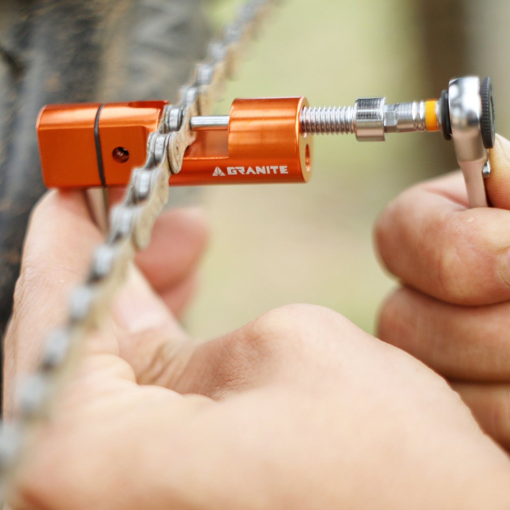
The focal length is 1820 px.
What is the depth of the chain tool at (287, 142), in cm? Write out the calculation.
Opposite edges: (37, 142), (494, 142)
Real span parallel to the image plane ≈ 8.9 cm
Span in pixels = 494 − 37 = 457 px
Depth = focal length × real span / span in pixels = 1820 × 8.9 / 457 = 35.4 cm
